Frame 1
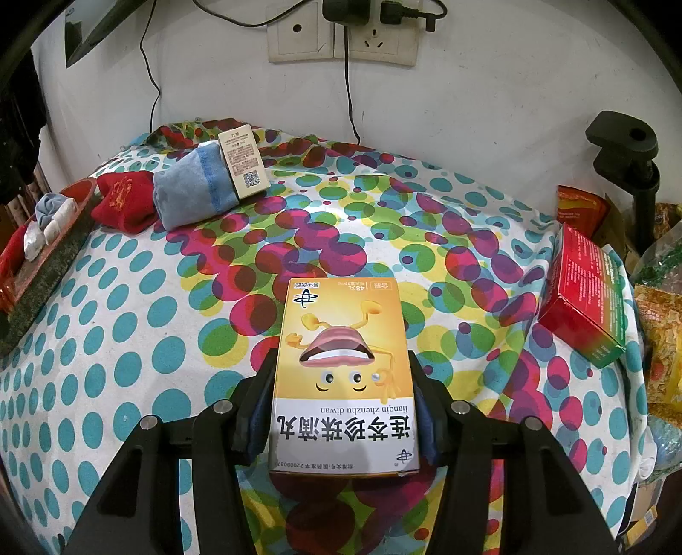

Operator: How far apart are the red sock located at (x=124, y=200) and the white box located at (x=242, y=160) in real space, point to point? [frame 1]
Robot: 0.120 m
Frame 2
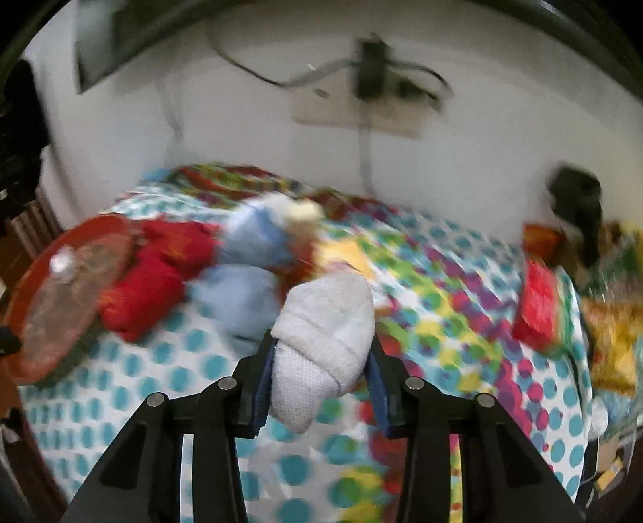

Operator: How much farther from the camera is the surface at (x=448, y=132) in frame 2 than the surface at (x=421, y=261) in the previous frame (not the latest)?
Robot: 0.066 m
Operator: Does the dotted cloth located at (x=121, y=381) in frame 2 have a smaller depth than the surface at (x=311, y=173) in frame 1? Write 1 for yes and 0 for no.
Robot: 1
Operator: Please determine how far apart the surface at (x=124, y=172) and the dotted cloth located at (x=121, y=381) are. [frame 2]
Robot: 0.623 m
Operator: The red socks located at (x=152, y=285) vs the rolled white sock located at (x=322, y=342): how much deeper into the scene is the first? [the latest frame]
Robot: 0.093 m
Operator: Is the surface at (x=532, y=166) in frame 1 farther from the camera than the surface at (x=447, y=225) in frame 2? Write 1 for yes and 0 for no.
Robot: 0
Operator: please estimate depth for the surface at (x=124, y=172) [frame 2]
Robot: 0.485 m
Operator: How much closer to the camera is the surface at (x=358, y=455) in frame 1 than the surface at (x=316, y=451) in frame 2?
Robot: 0.063 m
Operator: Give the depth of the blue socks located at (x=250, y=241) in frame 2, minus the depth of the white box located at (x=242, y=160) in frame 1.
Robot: 0.036 m
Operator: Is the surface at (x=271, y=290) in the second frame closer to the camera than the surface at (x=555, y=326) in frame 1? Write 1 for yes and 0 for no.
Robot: 0
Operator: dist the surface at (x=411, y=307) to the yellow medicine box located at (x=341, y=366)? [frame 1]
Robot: 0.069 m
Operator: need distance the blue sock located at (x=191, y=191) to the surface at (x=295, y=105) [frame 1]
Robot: 0.181 m
